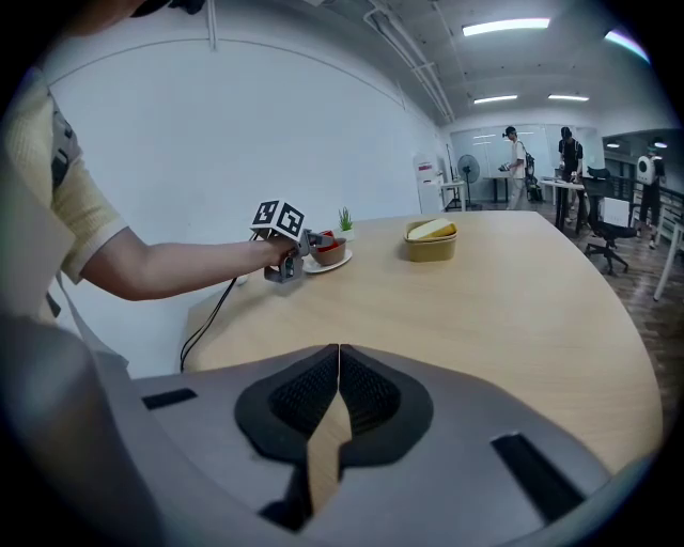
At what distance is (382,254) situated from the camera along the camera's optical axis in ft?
1.425

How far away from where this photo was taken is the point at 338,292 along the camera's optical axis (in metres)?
0.324

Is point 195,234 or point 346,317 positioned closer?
point 346,317

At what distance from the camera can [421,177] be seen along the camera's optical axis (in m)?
2.143

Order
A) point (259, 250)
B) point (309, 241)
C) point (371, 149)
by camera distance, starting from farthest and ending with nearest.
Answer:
point (371, 149), point (309, 241), point (259, 250)

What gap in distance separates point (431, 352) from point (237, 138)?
0.999 meters

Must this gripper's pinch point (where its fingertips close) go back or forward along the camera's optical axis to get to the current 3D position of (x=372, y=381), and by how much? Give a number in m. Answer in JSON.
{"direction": "back", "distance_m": 0.036}

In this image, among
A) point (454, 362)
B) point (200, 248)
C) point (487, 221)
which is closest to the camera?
point (454, 362)

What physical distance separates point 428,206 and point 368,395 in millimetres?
2782

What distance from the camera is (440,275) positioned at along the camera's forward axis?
27.4 centimetres

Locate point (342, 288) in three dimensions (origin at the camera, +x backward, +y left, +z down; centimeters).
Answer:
(-33.1, -0.1, 4.3)

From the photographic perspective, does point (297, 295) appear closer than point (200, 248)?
No

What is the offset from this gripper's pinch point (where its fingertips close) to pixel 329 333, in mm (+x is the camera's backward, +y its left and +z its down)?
(-120, 11, 43)

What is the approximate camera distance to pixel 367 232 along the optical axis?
0.698m

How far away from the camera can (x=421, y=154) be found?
2.014 metres

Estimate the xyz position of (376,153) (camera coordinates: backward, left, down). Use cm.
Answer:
(-136.2, -33.7, -112.0)

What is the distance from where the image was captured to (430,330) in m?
0.180

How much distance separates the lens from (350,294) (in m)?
0.306

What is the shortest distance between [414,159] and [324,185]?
6.583 feet

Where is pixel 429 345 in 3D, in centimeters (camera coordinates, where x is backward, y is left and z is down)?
(-16.2, -10.0, 8.9)

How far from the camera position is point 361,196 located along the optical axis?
4.015 ft

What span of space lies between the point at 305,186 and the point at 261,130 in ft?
1.260

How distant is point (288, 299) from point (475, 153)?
6099mm

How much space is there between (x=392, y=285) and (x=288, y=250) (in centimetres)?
22.2

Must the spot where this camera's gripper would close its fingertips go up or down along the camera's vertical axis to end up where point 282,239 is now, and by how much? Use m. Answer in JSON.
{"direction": "up", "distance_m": 0.111}

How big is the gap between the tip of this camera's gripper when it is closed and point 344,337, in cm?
11.6

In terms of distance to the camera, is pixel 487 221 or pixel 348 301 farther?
pixel 487 221
